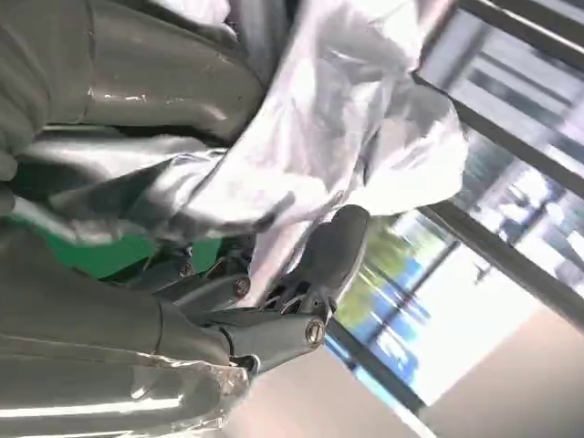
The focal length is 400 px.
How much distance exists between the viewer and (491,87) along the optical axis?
2.226 metres

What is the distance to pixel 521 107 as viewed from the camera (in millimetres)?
2146

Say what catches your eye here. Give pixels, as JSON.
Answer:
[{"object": "shiny bag", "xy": [330, 136]}]

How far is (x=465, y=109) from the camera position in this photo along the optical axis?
90.01 inches

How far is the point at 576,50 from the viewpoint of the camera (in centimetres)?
203.5
